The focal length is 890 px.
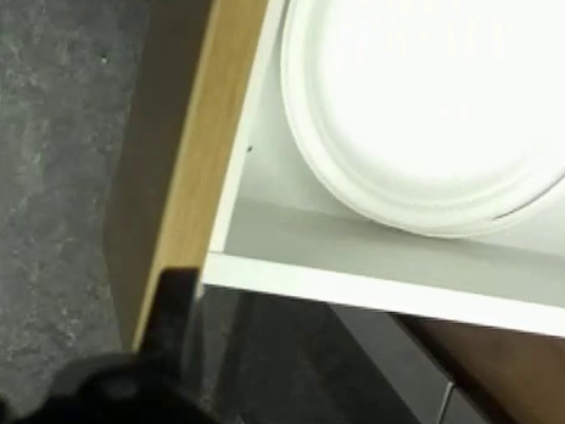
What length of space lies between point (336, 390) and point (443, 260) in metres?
0.522

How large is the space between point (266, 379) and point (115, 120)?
15.15 inches

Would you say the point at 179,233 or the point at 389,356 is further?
the point at 389,356

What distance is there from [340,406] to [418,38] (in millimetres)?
565

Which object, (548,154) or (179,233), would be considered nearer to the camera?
(179,233)

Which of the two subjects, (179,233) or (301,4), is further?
(301,4)

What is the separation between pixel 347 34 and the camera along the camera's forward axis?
1.340 ft

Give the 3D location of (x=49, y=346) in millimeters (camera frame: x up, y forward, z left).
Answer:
(-184, 1224, 320)

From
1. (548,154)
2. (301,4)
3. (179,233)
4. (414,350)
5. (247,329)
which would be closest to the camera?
(179,233)

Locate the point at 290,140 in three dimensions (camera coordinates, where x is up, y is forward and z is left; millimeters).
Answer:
(35, 438, -4)

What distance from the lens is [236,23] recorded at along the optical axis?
0.304 meters

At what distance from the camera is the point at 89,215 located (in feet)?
3.875

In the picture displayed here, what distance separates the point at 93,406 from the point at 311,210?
1.133 ft

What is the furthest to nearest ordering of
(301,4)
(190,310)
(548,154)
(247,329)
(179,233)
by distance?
(247,329) > (548,154) > (301,4) > (179,233) > (190,310)

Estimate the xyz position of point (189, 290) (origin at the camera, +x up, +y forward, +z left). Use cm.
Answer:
(-1.3, 14.4, 1.5)

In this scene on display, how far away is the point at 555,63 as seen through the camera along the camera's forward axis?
1.422 ft

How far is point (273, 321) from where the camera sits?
3.669 feet

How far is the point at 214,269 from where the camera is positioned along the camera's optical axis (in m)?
0.365

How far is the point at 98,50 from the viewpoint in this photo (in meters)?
1.121

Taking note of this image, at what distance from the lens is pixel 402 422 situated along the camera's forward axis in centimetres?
76.7

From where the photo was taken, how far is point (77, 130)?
114.4cm

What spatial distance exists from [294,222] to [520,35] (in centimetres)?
14.0

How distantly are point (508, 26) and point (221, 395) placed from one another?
0.923m
